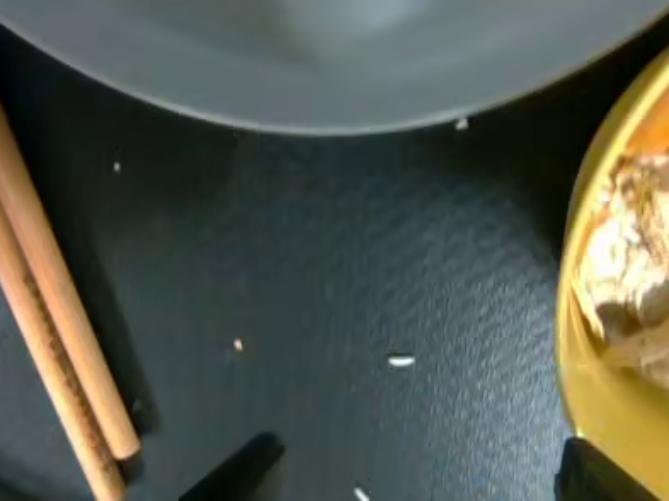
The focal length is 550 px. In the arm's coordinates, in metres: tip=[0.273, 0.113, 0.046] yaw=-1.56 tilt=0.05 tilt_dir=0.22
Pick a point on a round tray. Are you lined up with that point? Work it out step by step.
Round tray: at (388, 263)
Where the gripper would land: (421, 320)
Gap right in the picture ≈ -0.009 m
Gap up in the picture ≈ 0.016 m
Picture right, in the arm's axes = (cos(yaw), sin(yaw)) = (cos(-1.56), sin(-1.56)) = (0.011, -1.000)
Picture up, in the arm's axes = (-sin(yaw), cos(yaw)) = (1.000, 0.011)
Move = gap right · picture right + gap up · picture up = -0.009 · (0.011, -1.000) + 0.016 · (1.000, 0.011) = (0.016, 0.009) m
New position = tip + move = (0.273, 0.113) + (0.016, 0.009) = (0.289, 0.122) m
Distance to move = √(0.016² + 0.009²) = 0.018 m
Lined up (within 0.02 m)? 0.018 < 0.02, so yes
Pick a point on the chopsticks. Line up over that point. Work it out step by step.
Chopsticks: at (5, 247)
Where the gripper would land: (421, 320)
Gap right in the picture ≈ -0.103 m
Gap up in the picture ≈ 0.020 m
Picture right, in the arm's axes = (cos(yaw), sin(yaw)) = (cos(-1.56), sin(-1.56)) = (0.011, -1.000)
Picture up, in the arm's axes = (-sin(yaw), cos(yaw)) = (1.000, 0.011)
Move = gap right · picture right + gap up · picture up = -0.103 · (0.011, -1.000) + 0.020 · (1.000, 0.011) = (0.019, 0.103) m
New position = tip + move = (0.273, 0.113) + (0.019, 0.103) = (0.292, 0.216) m
Distance to move = √(0.019² + 0.103²) = 0.105 m
Lined up before the move (within 0.02 m)? 0.105 ≥ 0.02, so no
